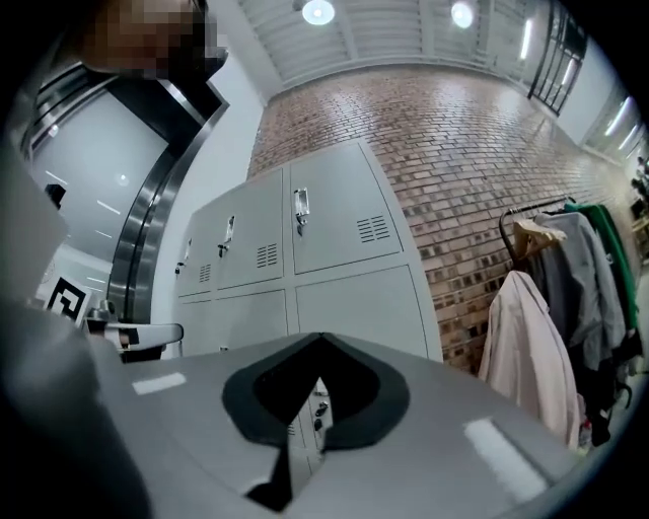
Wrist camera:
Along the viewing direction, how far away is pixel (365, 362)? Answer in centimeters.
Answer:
6.3
